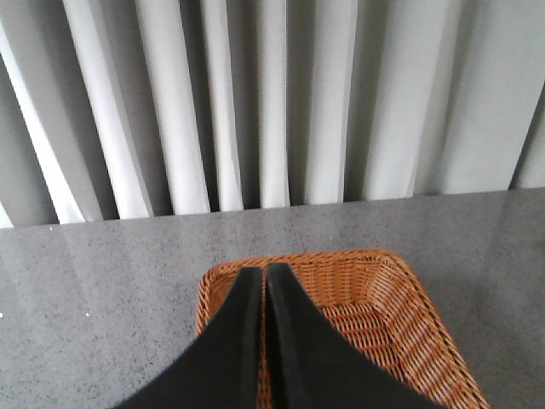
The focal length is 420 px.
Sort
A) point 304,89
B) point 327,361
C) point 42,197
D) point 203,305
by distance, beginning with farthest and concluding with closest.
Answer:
point 42,197, point 304,89, point 203,305, point 327,361

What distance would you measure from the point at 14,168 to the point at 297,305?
0.695 m

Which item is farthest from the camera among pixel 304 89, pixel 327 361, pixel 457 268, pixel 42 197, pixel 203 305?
pixel 42 197

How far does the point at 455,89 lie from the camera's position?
68.1cm

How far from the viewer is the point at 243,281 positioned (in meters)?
0.100

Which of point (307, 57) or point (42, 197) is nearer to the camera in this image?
point (307, 57)

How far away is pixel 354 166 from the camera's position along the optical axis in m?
0.738

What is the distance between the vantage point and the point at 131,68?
0.600m

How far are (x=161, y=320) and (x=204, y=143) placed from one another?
0.907ft

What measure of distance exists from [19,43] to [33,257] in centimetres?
30.0

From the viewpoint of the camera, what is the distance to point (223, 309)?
87mm

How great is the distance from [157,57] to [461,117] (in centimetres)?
48.3

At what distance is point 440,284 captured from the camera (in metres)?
0.562

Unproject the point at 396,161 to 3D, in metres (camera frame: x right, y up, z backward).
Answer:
(0.204, 0.043, -0.694)

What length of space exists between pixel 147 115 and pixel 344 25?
1.039 ft

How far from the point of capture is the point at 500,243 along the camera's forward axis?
630 mm

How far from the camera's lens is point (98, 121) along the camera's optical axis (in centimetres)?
60.9

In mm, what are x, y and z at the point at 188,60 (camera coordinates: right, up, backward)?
(-119, 179, -593)

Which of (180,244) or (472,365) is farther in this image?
(180,244)

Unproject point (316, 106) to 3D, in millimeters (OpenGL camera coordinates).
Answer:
(66, 122, -639)

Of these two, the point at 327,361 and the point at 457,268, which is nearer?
the point at 327,361

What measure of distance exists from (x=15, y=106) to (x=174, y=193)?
10.25 inches

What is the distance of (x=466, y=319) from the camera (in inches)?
20.12
